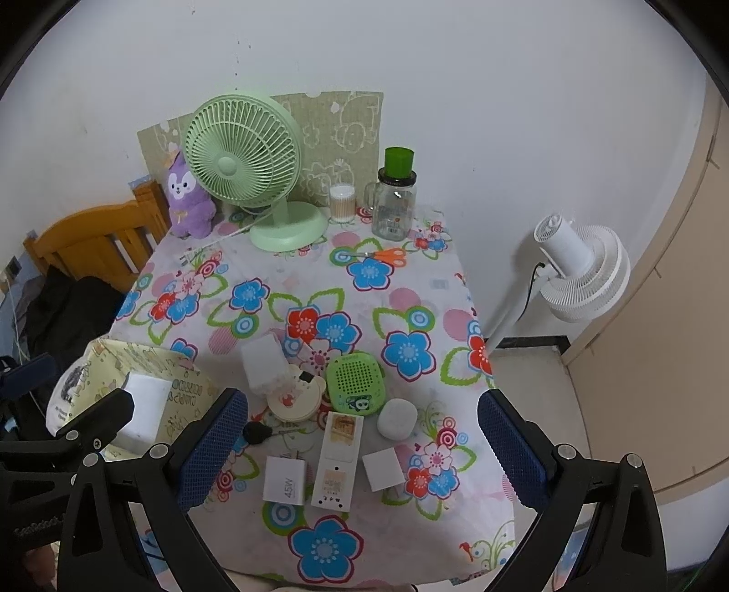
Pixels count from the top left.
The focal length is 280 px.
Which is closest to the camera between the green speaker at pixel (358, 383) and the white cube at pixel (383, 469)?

Looks like the white cube.

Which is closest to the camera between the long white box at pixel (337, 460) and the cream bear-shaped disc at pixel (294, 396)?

Looks like the long white box.

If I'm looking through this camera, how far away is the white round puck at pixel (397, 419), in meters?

It's 0.326 m away.

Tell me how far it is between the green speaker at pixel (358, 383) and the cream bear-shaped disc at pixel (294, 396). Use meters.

I'd say 0.086 m.

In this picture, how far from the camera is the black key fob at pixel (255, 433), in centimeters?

The camera is 31.7 cm from the black key fob at pixel (255, 433).

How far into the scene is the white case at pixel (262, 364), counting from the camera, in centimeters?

34.2 cm or so.

